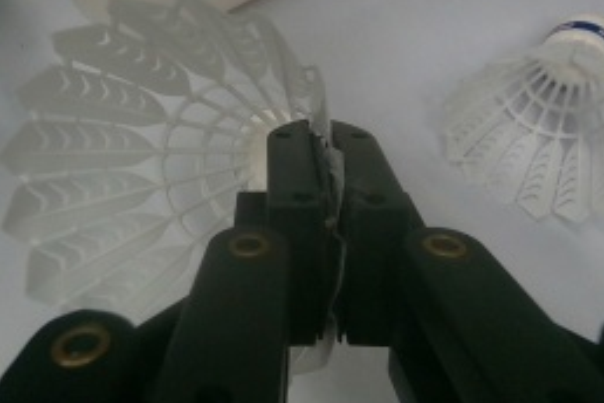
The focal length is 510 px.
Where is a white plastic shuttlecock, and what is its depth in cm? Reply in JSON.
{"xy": [551, 125], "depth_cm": 19.5}
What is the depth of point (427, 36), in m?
0.220
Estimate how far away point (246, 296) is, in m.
0.063
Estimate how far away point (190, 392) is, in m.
0.049
